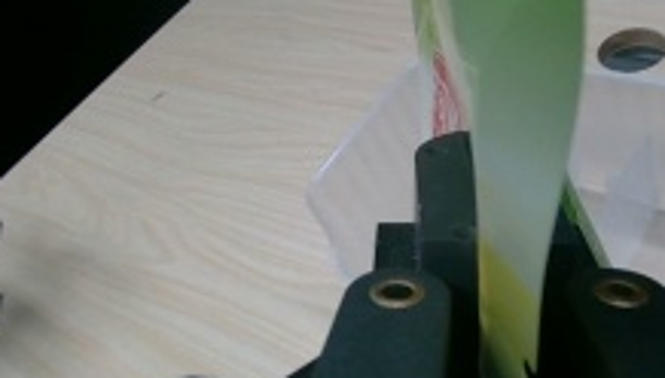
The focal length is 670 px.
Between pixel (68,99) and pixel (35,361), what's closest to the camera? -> Pixel (35,361)
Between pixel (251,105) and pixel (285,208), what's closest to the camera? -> Pixel (285,208)
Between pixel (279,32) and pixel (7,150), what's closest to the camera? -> Pixel (279,32)
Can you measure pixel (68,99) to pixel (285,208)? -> 988mm
